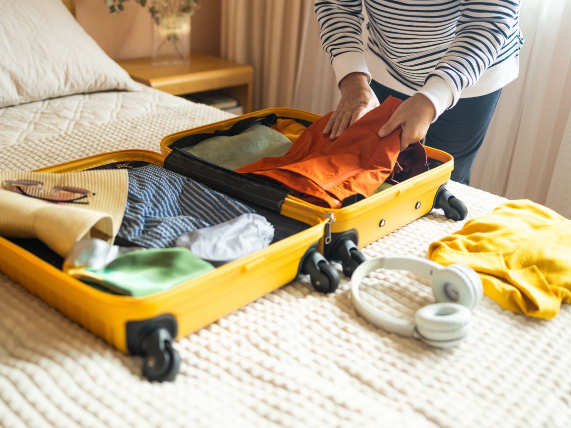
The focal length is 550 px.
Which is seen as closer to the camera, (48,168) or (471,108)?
(48,168)

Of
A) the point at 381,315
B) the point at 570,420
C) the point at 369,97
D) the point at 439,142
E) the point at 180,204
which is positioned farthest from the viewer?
the point at 439,142

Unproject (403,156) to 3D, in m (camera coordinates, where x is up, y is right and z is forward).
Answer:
(0.11, 0.22, 1.03)

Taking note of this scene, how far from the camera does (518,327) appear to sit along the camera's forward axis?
0.71m

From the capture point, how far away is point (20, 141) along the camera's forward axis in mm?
1296

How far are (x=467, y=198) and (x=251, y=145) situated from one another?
0.44 m

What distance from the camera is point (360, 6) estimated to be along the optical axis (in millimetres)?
1323

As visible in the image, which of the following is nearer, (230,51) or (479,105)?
(479,105)

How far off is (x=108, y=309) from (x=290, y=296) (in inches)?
10.3

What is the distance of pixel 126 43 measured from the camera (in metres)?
2.35

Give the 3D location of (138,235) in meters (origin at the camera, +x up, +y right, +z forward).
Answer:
(-0.03, -0.19, 0.73)

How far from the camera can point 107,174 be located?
824mm

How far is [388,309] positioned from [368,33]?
36.6 inches

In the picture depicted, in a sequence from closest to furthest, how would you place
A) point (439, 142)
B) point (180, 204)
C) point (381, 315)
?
1. point (381, 315)
2. point (180, 204)
3. point (439, 142)

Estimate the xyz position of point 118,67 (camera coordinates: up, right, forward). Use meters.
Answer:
(0.47, -0.54, 1.79)

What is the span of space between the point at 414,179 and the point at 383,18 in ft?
1.64

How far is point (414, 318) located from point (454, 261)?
0.16 m

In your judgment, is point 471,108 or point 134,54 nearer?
point 471,108

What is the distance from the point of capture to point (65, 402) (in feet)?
1.76

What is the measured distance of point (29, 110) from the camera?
1.53 meters

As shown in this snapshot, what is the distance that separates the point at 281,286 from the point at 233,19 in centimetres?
198

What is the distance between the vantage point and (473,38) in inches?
41.2

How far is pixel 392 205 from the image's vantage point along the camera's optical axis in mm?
901
